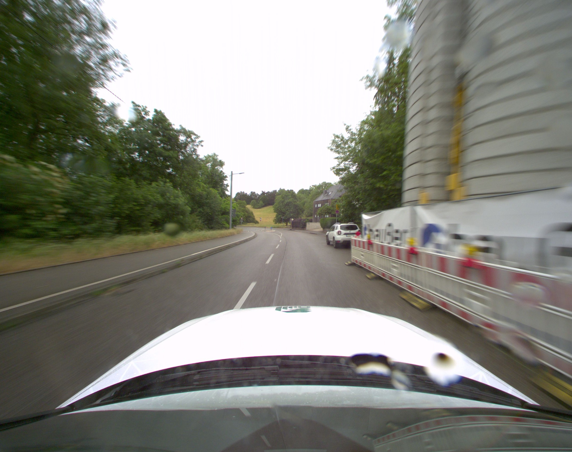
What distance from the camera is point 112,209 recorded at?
41.3ft

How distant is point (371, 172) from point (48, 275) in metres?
14.0

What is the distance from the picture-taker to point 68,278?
559 centimetres

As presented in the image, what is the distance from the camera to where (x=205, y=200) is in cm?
2730

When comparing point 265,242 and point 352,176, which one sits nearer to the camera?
point 352,176

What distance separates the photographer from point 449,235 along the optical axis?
3.47 metres

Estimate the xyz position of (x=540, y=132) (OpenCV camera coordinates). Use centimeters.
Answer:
(364, -132, 310)

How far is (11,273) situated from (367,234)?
9.73 meters

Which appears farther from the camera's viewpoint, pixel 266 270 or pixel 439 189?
pixel 266 270

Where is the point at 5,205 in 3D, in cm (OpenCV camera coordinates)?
(-923, -63, 693)

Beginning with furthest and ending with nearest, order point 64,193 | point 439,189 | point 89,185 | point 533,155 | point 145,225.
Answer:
point 145,225 → point 89,185 → point 64,193 → point 439,189 → point 533,155

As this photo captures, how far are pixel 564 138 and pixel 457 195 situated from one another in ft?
4.45

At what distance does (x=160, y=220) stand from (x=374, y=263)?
1789 centimetres

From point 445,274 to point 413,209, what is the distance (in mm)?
1419

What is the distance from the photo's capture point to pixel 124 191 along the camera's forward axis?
42.2 feet

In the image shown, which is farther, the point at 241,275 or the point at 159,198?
the point at 159,198

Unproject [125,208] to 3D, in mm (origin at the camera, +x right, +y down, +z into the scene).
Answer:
(-9608, -913, 12495)

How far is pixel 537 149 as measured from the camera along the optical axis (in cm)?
306

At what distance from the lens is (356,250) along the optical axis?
7878mm

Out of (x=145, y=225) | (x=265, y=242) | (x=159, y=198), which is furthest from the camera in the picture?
(x=265, y=242)

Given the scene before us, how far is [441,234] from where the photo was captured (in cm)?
367

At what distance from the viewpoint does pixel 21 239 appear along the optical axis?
22.8 feet

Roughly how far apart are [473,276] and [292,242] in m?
16.9
